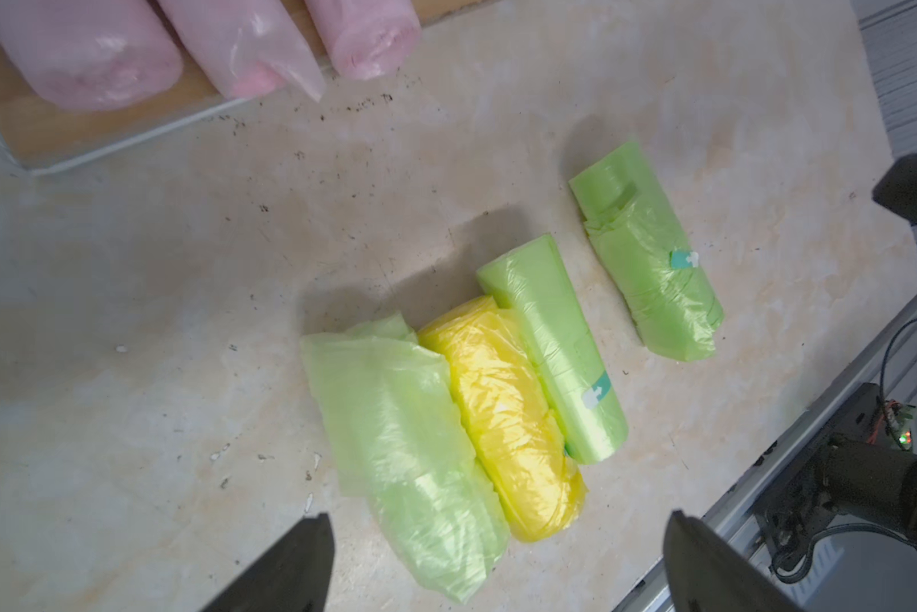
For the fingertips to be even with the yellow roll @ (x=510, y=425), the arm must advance 9.3 cm.
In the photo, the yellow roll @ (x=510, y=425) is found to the right of the gripper.
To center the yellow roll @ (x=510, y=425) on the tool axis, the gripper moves 1.2 cm right and 5.3 cm down.
